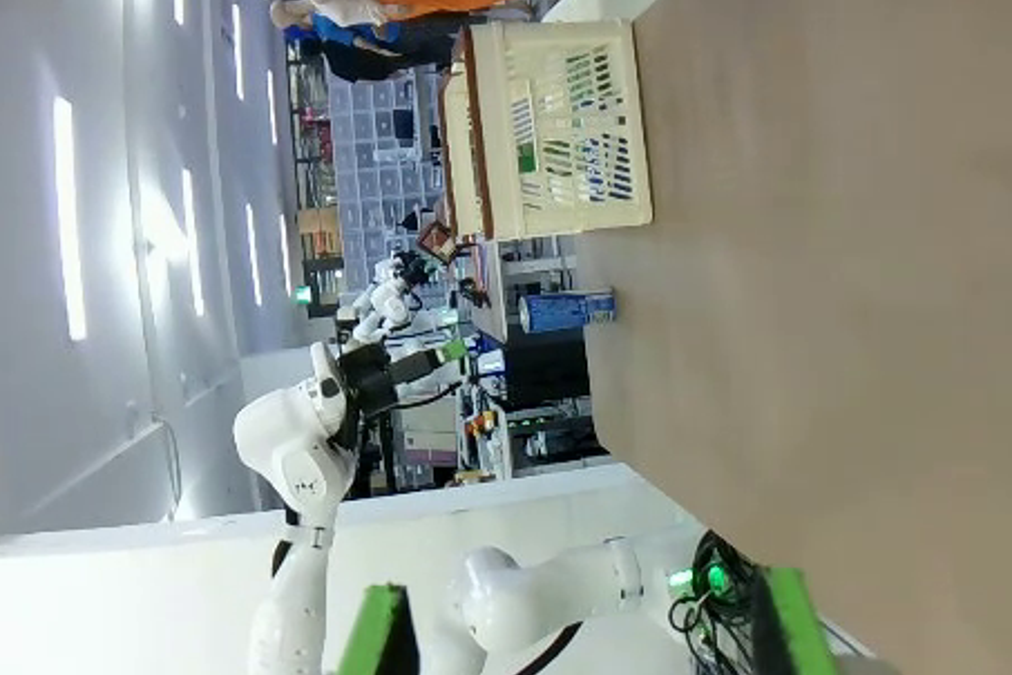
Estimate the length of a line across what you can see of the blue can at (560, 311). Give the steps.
True size ≈ 12.4 cm
Edges: (521, 313), (614, 309)
Size in the image = √((614 − 521)² + (313 − 309)²) = 93 px
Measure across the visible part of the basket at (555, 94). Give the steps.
True size ≈ 23.3 cm
Edges: (534, 25), (557, 234)
Size in the image = √((557 − 534)² + (234 − 25)²) = 210 px
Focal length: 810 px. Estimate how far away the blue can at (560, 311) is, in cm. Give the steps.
Depth = focal length × true size ÷ size in the image = 810 × 12.4 ÷ 93 = 108.0 cm
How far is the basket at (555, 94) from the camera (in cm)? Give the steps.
Depth = focal length × true size ÷ size in the image = 810 × 23.3 ÷ 210 = 89.9 cm
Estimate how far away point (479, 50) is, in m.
0.83
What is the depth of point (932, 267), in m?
0.43
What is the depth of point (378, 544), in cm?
187.4
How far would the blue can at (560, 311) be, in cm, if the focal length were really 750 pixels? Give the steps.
Depth = focal length × true size ÷ size in the image = 750 × 12.4 ÷ 93 = 100.0 cm
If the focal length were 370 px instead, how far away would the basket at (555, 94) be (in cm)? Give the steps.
Depth = focal length × true size ÷ size in the image = 370 × 23.3 ÷ 210 = 41.1 cm
